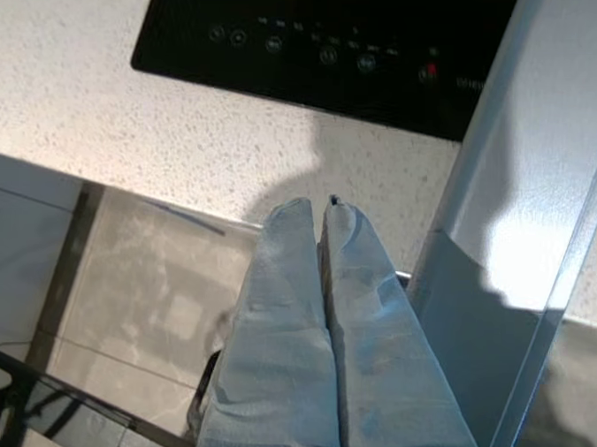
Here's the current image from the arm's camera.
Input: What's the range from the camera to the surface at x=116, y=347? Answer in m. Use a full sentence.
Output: Looking through the camera, the surface at x=116, y=347 is about 1.497 metres away.
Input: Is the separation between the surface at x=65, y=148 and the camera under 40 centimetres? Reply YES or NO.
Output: NO
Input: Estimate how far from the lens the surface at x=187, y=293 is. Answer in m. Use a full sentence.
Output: The surface at x=187, y=293 lies at roughly 1.462 metres from the camera.
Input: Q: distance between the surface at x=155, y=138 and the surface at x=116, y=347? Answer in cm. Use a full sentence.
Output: Taking depth into account, the surface at x=155, y=138 and the surface at x=116, y=347 are 115.7 centimetres apart.
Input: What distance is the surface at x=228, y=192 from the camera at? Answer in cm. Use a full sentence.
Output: The surface at x=228, y=192 is at a depth of 45.8 centimetres.
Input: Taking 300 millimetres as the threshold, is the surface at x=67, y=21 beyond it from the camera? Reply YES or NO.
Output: YES
